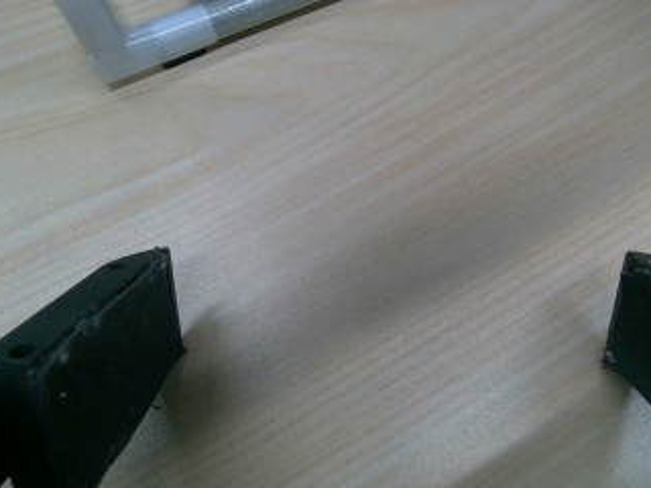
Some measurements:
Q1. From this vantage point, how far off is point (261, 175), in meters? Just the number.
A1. 0.120

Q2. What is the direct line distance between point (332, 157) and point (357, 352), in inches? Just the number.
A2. 2.1

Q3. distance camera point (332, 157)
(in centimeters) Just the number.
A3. 12.2

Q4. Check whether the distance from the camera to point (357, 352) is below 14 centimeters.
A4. yes

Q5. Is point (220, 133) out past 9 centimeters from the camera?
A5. yes

